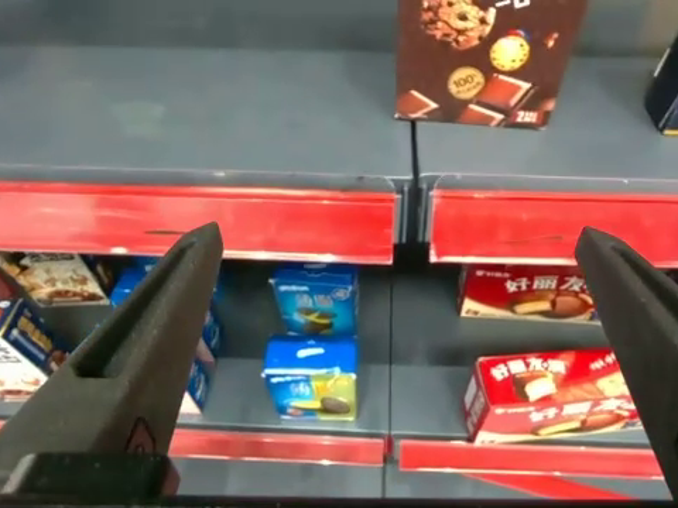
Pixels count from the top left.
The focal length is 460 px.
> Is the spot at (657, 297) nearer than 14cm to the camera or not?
yes
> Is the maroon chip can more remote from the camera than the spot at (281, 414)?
I can't see the maroon chip can here.
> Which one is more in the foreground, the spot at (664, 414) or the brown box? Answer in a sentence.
The spot at (664, 414) is nearer.
